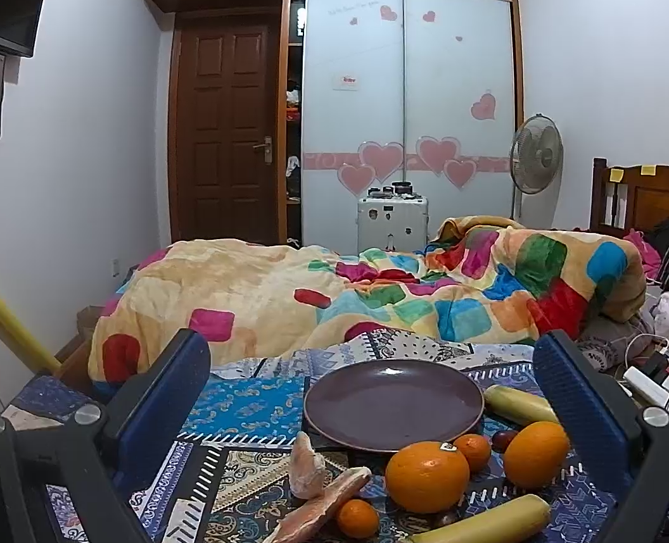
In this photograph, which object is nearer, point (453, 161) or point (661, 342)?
point (661, 342)

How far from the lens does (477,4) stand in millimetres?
1955

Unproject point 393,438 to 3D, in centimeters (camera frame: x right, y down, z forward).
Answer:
(5.6, 16.9, 36.4)

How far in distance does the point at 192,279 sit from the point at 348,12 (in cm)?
195.4

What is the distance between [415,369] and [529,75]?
2.322 meters

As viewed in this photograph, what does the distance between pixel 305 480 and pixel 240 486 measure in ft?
0.283

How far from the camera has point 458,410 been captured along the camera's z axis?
1.291ft

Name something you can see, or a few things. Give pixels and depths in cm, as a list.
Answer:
- large orange [426,476]: 25.4 cm
- purple plate [393,405]: 42.4 cm
- small mandarin [472,450]: 29.9 cm
- patterned cloth [257,478]: 31.9 cm

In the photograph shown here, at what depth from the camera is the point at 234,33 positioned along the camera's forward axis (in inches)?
96.05

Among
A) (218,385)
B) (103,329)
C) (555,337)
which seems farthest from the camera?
(103,329)

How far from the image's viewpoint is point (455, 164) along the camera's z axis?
2233 millimetres

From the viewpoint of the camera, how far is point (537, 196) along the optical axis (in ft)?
6.631

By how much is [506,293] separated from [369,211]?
1172 mm

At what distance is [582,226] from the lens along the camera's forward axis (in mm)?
1718

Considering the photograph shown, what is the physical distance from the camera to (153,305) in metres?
0.783

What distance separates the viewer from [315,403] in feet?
1.381

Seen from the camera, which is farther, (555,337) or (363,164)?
(363,164)

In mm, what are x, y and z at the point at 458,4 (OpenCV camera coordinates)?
(762, -1681, 1955)
